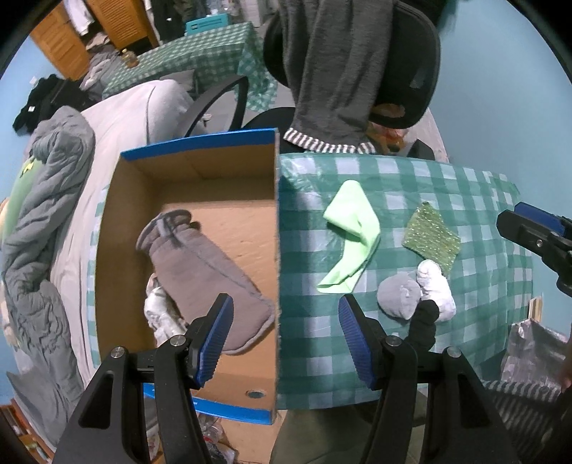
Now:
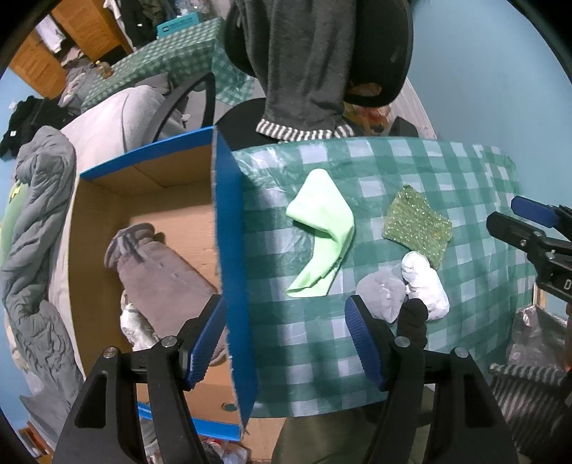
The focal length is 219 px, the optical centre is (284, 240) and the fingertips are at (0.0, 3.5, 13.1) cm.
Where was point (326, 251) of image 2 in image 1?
[355, 253]
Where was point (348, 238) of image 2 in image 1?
[374, 244]
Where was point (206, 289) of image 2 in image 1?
[242, 279]
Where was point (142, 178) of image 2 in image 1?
[184, 166]
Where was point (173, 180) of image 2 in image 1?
[215, 173]
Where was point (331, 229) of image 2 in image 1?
[363, 233]
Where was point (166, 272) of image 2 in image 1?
[204, 258]
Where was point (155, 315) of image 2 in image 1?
[187, 300]
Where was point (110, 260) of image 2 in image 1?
[144, 242]
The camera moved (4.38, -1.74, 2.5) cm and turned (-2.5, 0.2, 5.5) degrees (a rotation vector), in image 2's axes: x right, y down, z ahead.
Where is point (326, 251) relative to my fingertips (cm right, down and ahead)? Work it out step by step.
Match in image 1: (355, 253)
Lens distortion: too large to triangulate
Depth by eye ≈ 25.5 cm
Right of the camera = (x − centre x) × depth ÷ focal length = (326 − 284) × 25.5 ÷ 219 = 4.9 cm
Down from the camera = (y − centre y) × depth ÷ focal length = (251 − 240) × 25.5 ÷ 219 = 1.3 cm
Offset = (right, down, depth) − fingertips = (4.9, 1.3, 25.5) − (0.0, 3.5, 13.1) = (4.9, -2.2, 12.4) cm
Would closing now pinch that exact spot? no
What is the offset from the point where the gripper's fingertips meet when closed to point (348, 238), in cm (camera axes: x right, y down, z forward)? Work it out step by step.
Match in image 1: (374, 244)
Lens distortion: too large to triangulate
Depth by eye ≈ 24.9 cm
Right of the camera = (x − centre x) × depth ÷ focal length = (348 − 284) × 24.9 ÷ 219 = 7.3 cm
Down from the camera = (y − centre y) × depth ÷ focal length = (238 − 240) × 24.9 ÷ 219 = -0.2 cm
Offset = (right, down, depth) − fingertips = (7.3, -0.2, 24.9) − (0.0, 3.5, 13.1) = (7.3, -3.7, 11.8) cm
Would closing now pinch that exact spot? no
